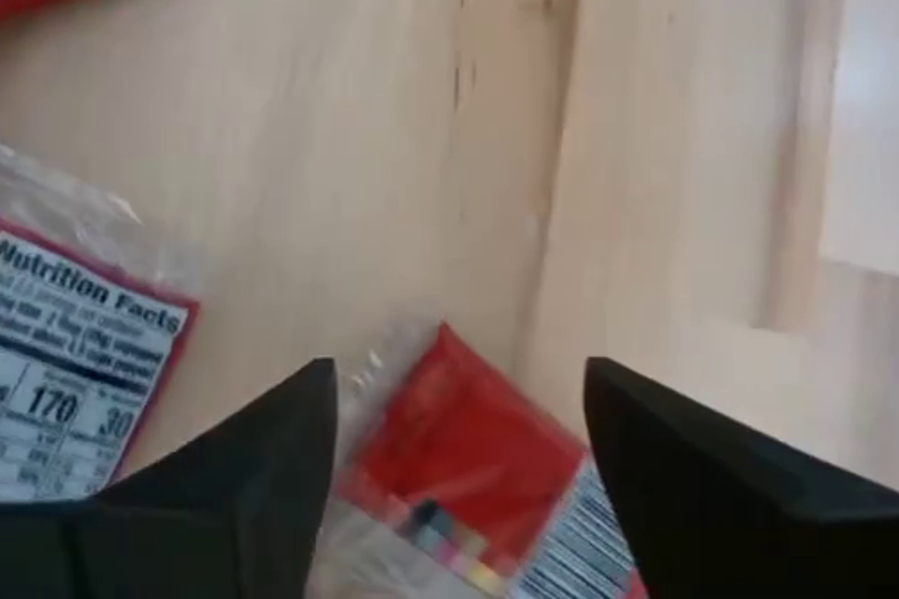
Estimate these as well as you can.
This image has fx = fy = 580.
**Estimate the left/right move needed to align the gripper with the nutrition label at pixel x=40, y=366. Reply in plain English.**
Probably 3.3 in left.

